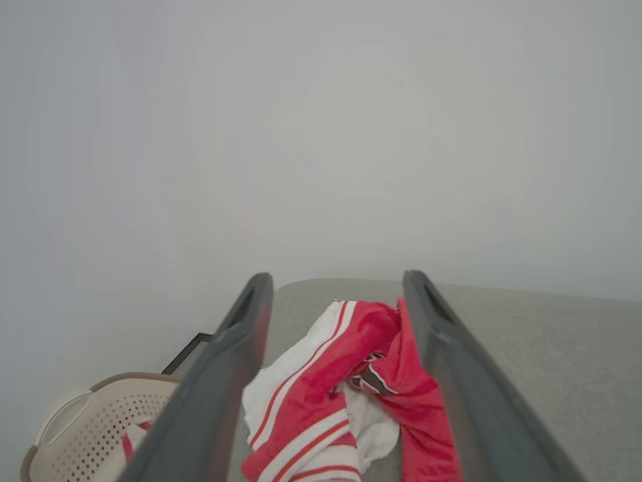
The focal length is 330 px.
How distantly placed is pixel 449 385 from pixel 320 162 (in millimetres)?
544

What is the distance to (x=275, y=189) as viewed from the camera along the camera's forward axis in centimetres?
63.4

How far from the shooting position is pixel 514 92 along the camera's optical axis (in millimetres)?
448

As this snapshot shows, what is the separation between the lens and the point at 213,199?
68.6 centimetres

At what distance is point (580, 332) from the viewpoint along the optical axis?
352 millimetres

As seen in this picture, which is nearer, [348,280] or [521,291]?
[521,291]

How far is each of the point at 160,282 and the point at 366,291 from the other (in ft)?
1.741

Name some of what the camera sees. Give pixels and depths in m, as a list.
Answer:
- cream plastic basket (94,414): 0.597 m

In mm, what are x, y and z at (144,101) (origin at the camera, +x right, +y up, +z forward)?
(-336, 266, 627)

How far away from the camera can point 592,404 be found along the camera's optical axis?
0.271 meters

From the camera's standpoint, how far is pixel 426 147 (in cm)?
52.0

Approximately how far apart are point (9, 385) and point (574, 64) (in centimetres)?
94.7

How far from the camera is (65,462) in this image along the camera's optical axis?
534mm

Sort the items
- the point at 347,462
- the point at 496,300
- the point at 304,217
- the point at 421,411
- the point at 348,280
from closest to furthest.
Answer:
the point at 347,462 < the point at 421,411 < the point at 496,300 < the point at 348,280 < the point at 304,217

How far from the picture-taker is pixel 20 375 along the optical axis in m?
0.517

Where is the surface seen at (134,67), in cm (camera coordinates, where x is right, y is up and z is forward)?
(-34.2, 32.0, 60.1)

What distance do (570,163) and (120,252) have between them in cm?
82.4

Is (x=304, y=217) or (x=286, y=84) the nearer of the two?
(x=286, y=84)
